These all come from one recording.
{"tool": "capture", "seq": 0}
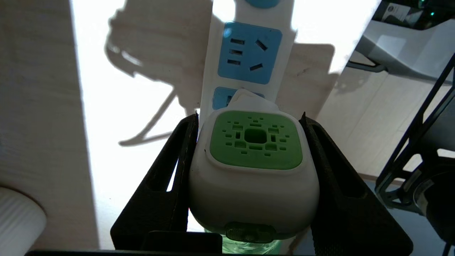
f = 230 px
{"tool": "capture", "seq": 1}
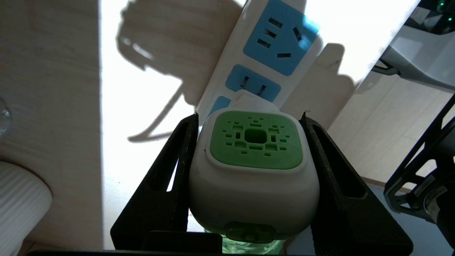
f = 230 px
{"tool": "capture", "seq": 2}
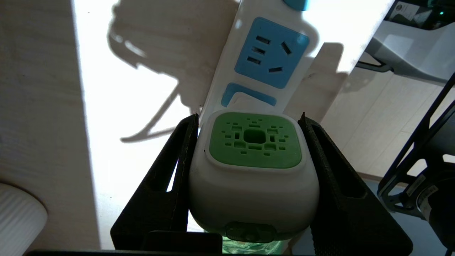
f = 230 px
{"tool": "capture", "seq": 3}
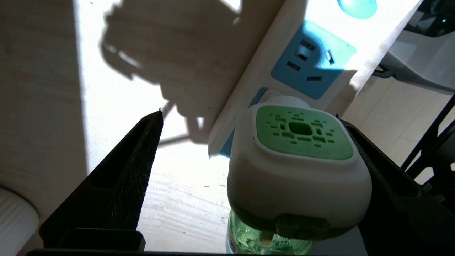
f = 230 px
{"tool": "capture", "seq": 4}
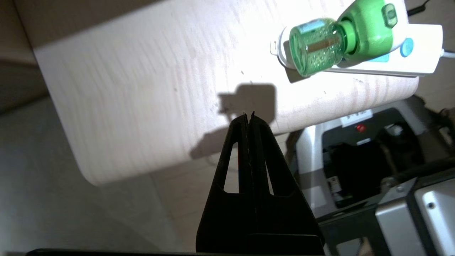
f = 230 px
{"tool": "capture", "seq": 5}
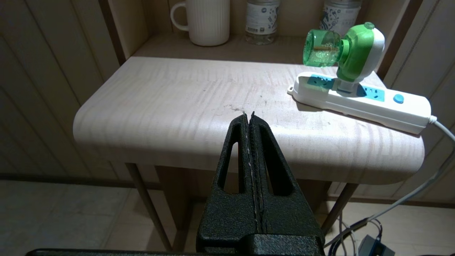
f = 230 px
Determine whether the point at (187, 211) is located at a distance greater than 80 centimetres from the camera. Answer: yes
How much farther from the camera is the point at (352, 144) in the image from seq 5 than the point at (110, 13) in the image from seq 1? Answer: 13.0 centimetres
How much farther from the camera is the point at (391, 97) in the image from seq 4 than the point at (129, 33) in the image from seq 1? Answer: 12.6 centimetres
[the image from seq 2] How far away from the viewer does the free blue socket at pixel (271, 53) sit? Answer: 16.0 centimetres
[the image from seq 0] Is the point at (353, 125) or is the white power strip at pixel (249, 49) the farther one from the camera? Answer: the point at (353, 125)
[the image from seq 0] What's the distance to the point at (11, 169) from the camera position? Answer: 25.5 centimetres
